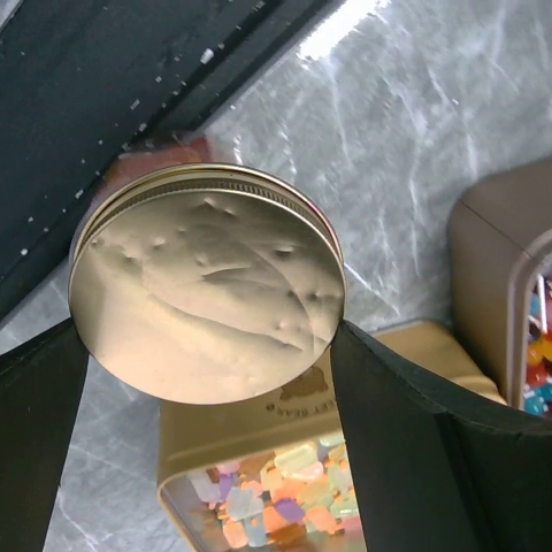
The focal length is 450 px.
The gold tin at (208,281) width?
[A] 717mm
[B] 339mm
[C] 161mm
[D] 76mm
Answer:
D
